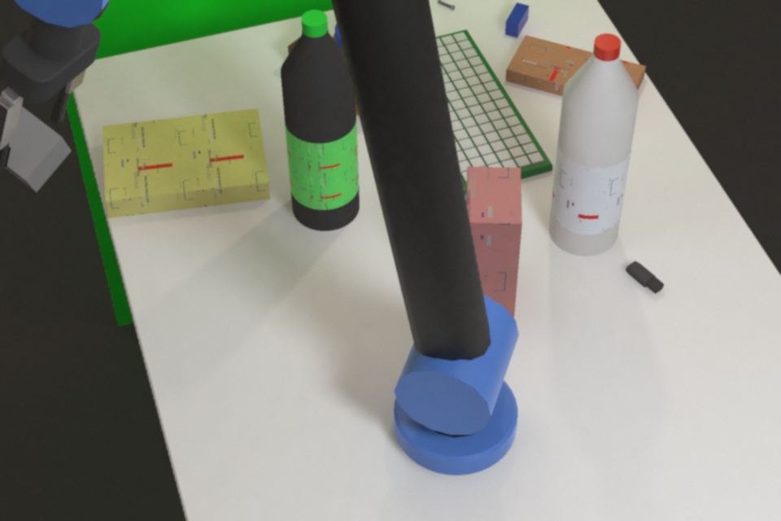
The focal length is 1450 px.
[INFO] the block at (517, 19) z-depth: 2.10 m
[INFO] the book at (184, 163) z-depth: 1.91 m
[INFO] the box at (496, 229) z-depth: 1.65 m
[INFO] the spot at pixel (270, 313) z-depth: 1.78 m
